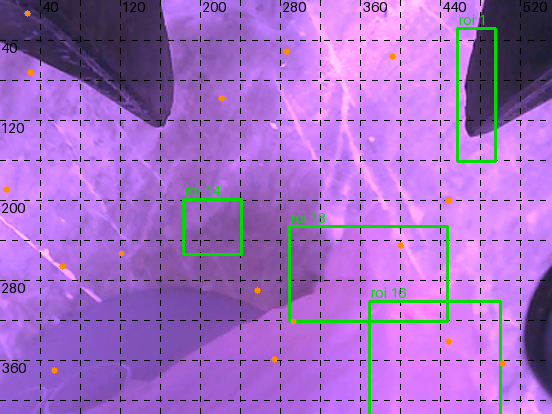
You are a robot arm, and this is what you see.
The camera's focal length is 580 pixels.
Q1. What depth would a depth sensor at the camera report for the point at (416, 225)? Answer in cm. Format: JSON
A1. {"estimate_cm": 30.5}

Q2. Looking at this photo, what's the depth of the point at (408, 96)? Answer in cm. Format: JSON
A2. {"estimate_cm": 28.9}

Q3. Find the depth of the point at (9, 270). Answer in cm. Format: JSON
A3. {"estimate_cm": 29.0}

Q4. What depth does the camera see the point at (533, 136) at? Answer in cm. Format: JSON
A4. {"estimate_cm": 30.0}

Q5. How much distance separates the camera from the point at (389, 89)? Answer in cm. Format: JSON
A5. {"estimate_cm": 28.7}

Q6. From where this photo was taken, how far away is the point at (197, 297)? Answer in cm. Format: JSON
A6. {"estimate_cm": 28.7}

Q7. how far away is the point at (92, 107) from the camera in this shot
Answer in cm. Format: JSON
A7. {"estimate_cm": 27.6}

